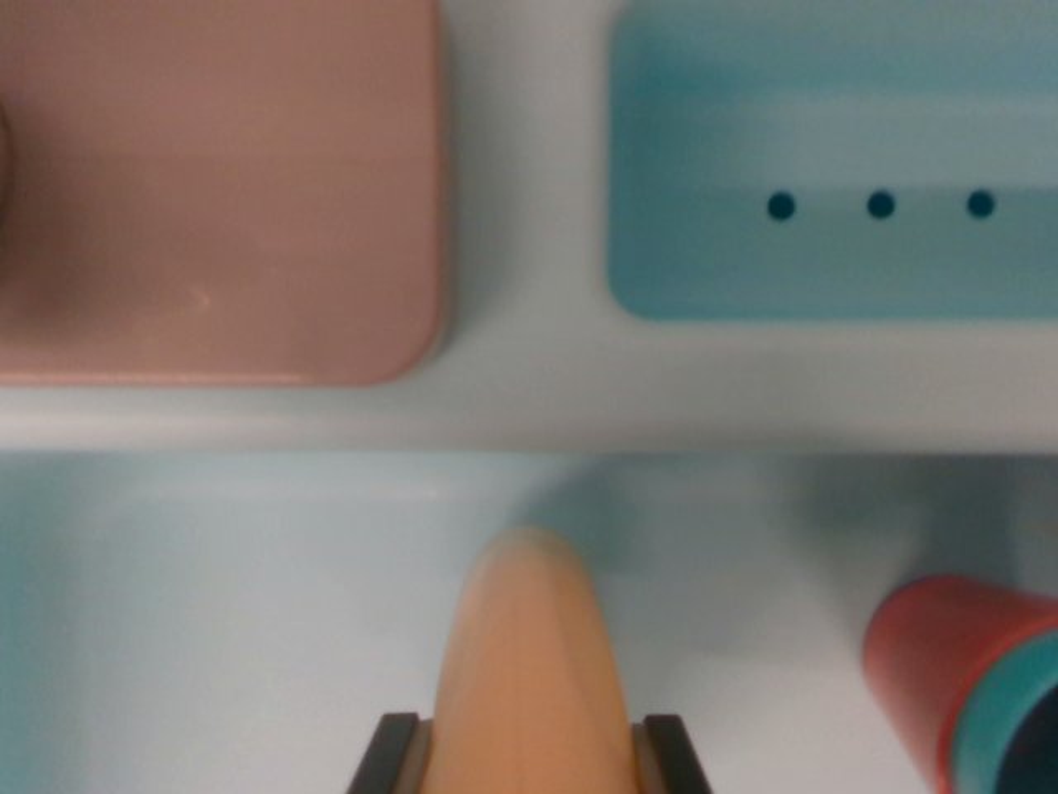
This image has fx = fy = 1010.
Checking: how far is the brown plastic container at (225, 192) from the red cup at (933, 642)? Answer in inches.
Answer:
4.8 inches.
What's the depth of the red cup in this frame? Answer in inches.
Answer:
6.2 inches.
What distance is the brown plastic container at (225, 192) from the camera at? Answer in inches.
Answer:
4.4 inches.
